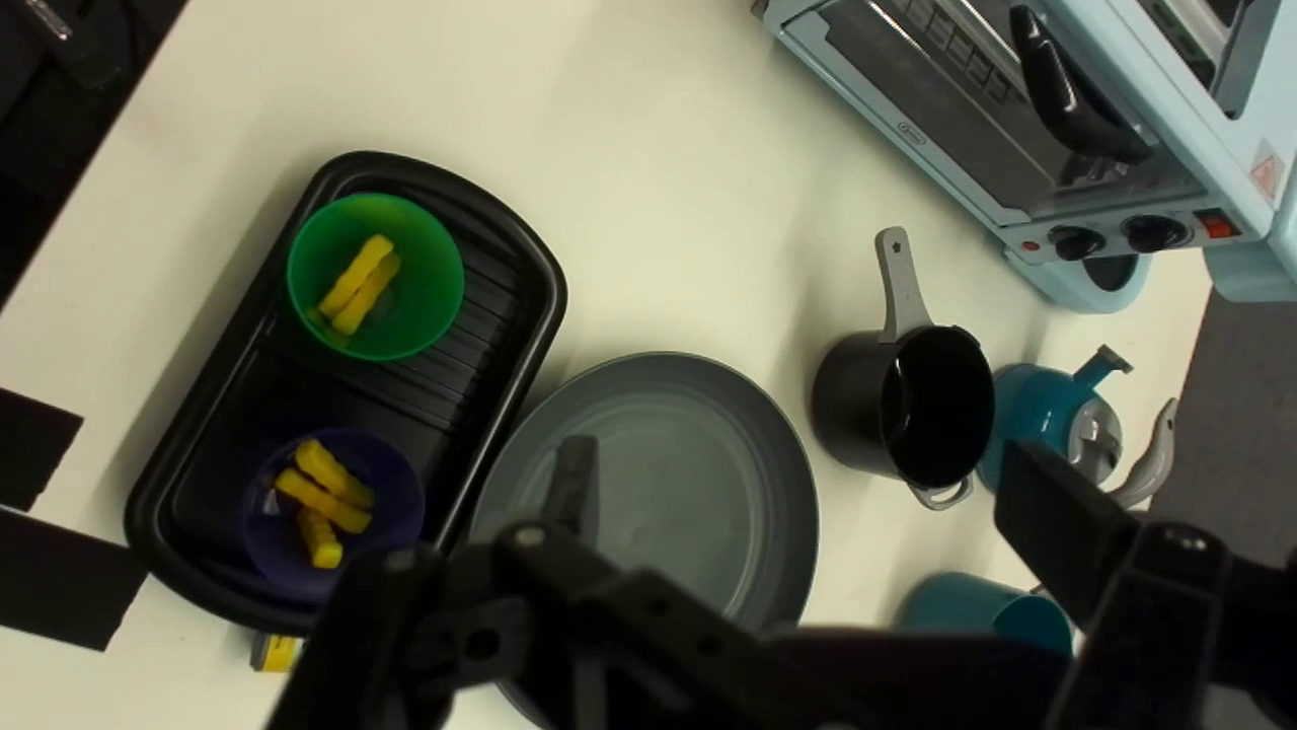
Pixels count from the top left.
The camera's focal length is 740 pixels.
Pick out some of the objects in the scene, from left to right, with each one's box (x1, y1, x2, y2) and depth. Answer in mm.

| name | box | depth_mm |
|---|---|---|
| black tray | [125, 152, 566, 634] | 395 |
| purple bowl | [242, 428, 425, 602] | 363 |
| yellow food piece | [274, 468, 371, 534] | 390 |
| green bowl | [287, 194, 464, 361] | 390 |
| yellow food piece | [294, 439, 374, 510] | 378 |
| yellow food piece | [297, 507, 342, 570] | 362 |
| yellow food piece | [318, 235, 393, 319] | 388 |
| yellow food piece | [331, 253, 400, 336] | 390 |
| gray plate | [470, 353, 818, 631] | 519 |
| light blue toaster oven | [754, 0, 1297, 313] | 427 |
| black pot | [811, 227, 995, 510] | 584 |
| teal cup | [896, 572, 1072, 657] | 593 |
| teal kettle | [978, 346, 1178, 508] | 608 |

